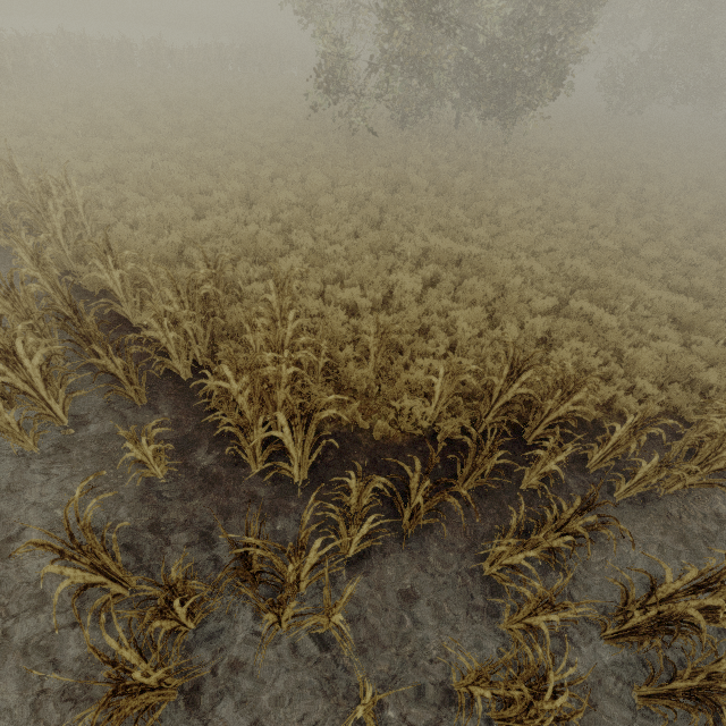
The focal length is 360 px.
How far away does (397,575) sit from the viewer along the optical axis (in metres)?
4.47

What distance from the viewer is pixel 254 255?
29.0 ft

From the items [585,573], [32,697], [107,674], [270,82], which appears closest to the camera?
[107,674]

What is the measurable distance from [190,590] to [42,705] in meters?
1.80

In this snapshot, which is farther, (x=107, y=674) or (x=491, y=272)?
(x=491, y=272)

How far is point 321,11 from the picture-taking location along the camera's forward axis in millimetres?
16969

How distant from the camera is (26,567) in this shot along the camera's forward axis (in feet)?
13.5

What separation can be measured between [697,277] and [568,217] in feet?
15.5

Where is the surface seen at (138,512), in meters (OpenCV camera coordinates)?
(-2.88, 1.92, 4.66)

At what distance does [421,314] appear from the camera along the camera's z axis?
780cm

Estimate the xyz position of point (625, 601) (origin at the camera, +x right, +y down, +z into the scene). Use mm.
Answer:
(3046, 2770, 4211)

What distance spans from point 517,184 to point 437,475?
14.1m

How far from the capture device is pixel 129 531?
4.50m

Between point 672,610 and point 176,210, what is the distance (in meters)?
12.0

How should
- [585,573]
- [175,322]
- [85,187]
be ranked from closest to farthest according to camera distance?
[585,573]
[175,322]
[85,187]

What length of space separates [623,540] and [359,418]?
4.12 m

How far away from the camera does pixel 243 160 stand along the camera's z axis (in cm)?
1265

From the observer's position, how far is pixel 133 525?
455cm

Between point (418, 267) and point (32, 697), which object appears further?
point (418, 267)

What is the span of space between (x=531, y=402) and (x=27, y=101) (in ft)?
74.0

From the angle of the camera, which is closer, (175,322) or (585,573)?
(585,573)

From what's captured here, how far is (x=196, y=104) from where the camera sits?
1791 cm
